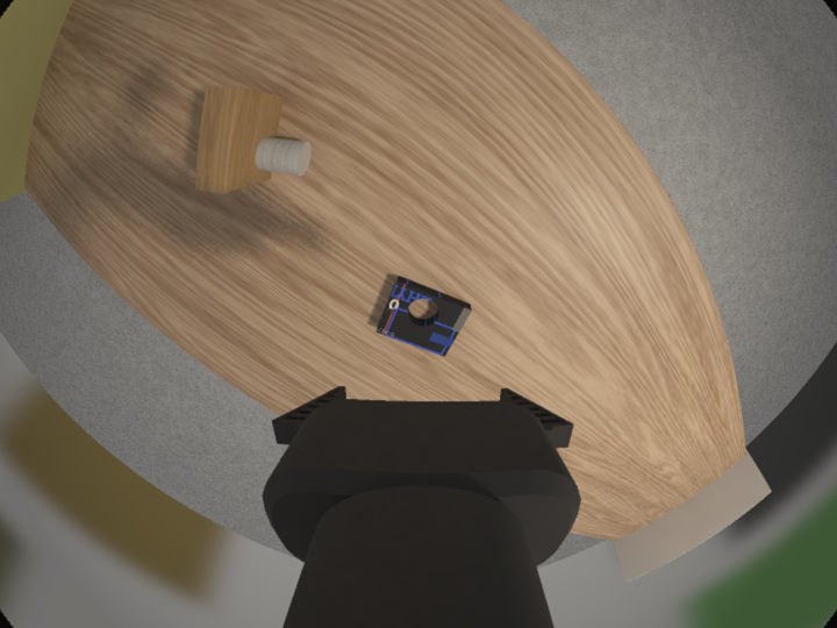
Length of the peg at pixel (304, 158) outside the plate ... 4 cm
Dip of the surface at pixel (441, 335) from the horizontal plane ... 0 deg
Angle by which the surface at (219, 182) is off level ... 0 deg
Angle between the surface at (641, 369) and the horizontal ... 0 deg
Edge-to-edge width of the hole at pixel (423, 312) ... 3 cm
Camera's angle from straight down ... 30 deg
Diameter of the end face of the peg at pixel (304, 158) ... 3 cm
